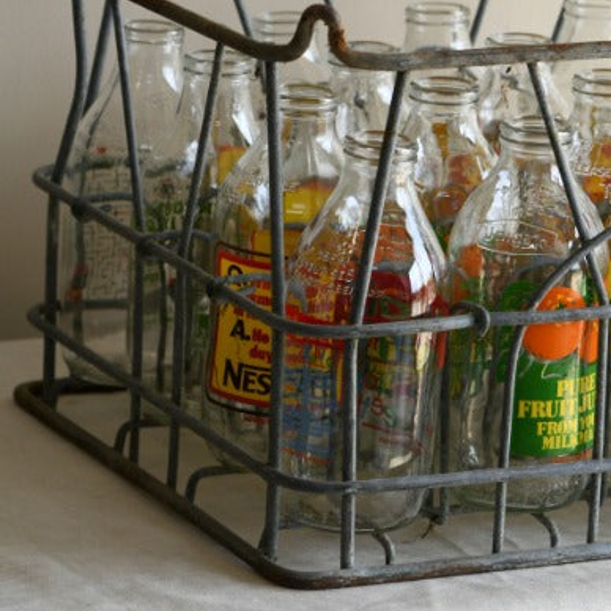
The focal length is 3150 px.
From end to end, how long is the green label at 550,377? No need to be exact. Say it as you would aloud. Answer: Eight centimetres.
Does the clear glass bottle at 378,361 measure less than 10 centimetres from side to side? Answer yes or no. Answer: Yes.
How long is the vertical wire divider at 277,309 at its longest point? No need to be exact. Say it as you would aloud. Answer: Twenty-one centimetres.
